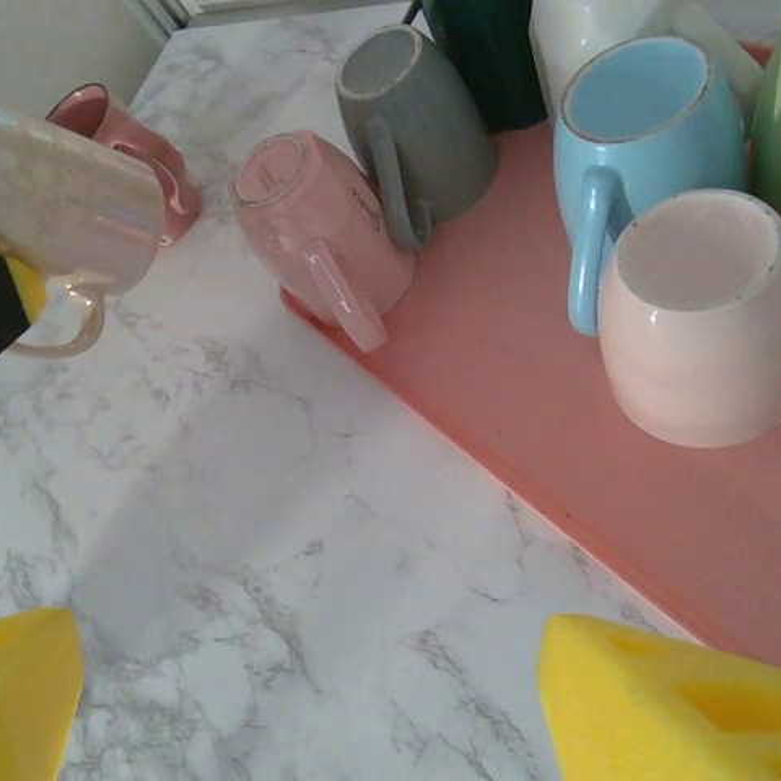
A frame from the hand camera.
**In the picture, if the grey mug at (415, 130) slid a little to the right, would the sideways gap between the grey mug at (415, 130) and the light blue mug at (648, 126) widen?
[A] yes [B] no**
B

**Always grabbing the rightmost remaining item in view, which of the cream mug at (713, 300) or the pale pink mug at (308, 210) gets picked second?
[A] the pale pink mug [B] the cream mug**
A

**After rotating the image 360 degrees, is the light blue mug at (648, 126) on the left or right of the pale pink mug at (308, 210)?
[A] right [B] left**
A

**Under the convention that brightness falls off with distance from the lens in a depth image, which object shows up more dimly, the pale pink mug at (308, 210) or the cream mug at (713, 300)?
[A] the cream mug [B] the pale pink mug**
B

